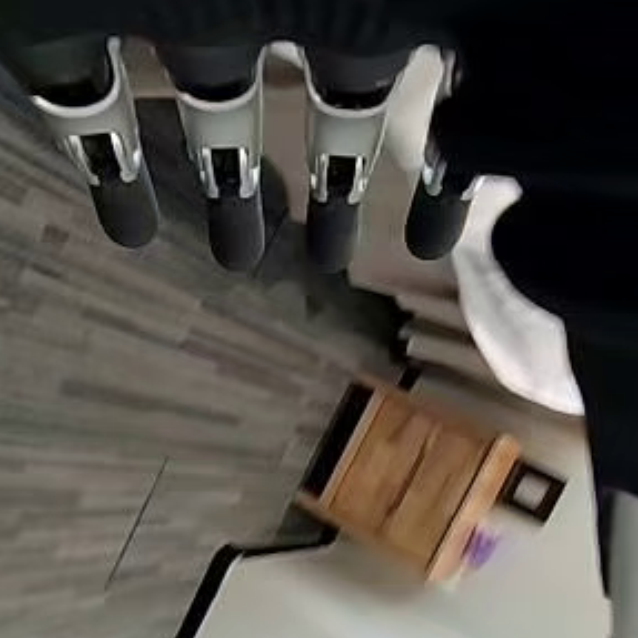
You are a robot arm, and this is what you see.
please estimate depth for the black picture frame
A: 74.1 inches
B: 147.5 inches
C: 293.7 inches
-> A
